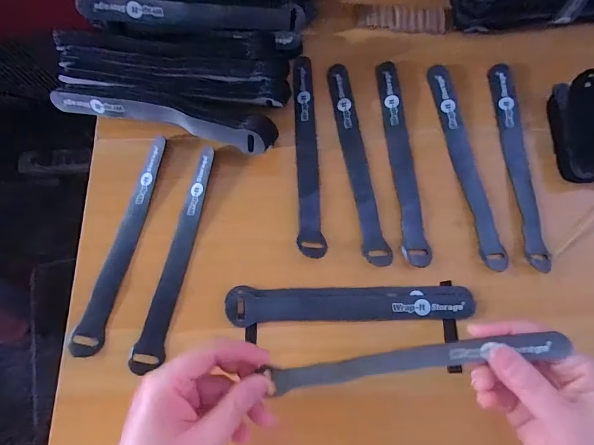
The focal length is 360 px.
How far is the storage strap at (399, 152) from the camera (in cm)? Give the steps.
Edge pixels: (381, 63), (419, 268)
Physical span ≈ 19.5 cm
Span in pixels = √((419 - 381)² + (268 - 63)²) = 208 px
Depth = focal length · physical span / span in pixels = 360 · 19.5 / 208 = 33.8 cm
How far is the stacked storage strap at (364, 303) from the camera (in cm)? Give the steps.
Edge pixels: (224, 306), (475, 306)
Physical span ≈ 20.6 cm
Span in pixels = 475 - 224 = 251 px
Depth = focal length · physical span / span in pixels = 360 · 20.6 / 251 = 29.5 cm
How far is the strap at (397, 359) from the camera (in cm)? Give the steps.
Edge pixels: (271, 381), (571, 341)
Physical span ≈ 19.7 cm
Span in pixels = √((571 - 271)² + (381 - 341)²) = 303 px
Depth = focal length · physical span / span in pixels = 360 · 19.7 / 303 = 23.4 cm
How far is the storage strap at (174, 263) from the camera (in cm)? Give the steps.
Edge pixels: (213, 150), (138, 375)
Physical span ≈ 20.7 cm
Span in pixels = √((213 - 138)² + (375 - 150)²) = 237 px
Depth = focal length · physical span / span in pixels = 360 · 20.7 / 237 = 31.4 cm
